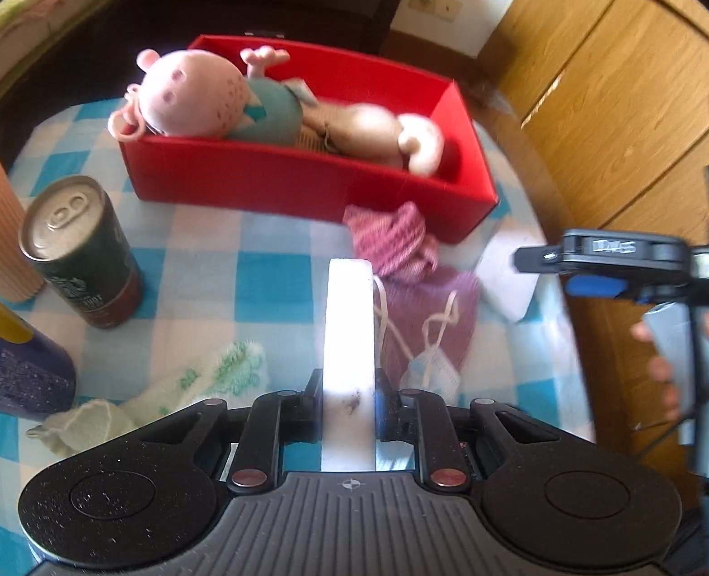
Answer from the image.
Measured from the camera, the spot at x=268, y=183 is 22.6 cm away.
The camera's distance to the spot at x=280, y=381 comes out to 20.7 cm.
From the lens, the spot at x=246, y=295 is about 22.5 cm away.
